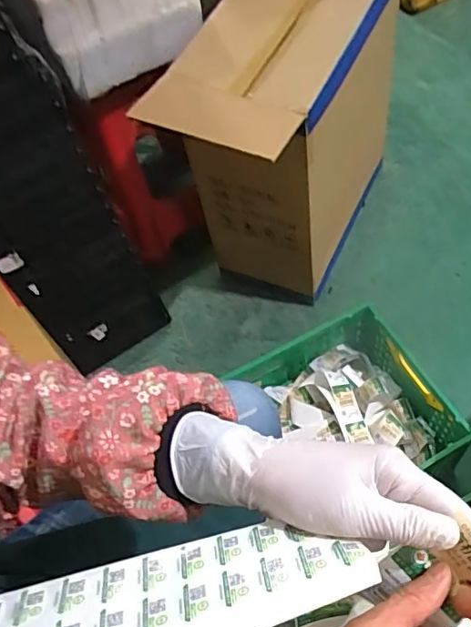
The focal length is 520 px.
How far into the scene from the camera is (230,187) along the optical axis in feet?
4.190

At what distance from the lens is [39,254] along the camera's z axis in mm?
1133

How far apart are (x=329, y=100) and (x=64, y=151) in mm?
483

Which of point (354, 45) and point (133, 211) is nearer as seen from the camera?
point (354, 45)

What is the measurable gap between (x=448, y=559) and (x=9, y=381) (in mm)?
287

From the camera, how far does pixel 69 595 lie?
257 mm

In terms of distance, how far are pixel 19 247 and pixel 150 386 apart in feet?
2.885

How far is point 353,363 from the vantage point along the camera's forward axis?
119.2cm

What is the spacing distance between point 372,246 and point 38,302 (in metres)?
0.843

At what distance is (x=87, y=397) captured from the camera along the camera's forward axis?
13.36 inches

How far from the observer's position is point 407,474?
0.804 feet

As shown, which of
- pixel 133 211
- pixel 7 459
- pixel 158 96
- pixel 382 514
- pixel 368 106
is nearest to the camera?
pixel 382 514

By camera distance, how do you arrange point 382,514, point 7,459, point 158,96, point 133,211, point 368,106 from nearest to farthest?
point 382,514, point 7,459, point 158,96, point 368,106, point 133,211

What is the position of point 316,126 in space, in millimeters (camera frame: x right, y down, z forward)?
(167, -326, 1068)

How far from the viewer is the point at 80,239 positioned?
3.821 ft

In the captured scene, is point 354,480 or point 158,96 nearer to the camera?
point 354,480

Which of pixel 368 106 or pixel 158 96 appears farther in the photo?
pixel 368 106

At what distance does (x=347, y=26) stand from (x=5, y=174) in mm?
658

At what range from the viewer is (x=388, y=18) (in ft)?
4.241

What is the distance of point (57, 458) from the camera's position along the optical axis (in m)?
0.326

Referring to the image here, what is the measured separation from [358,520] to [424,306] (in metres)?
1.189

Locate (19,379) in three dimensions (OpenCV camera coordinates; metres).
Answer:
(-0.129, 0.049, 0.359)

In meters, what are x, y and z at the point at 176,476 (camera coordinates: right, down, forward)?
(-0.033, 0.098, 0.302)
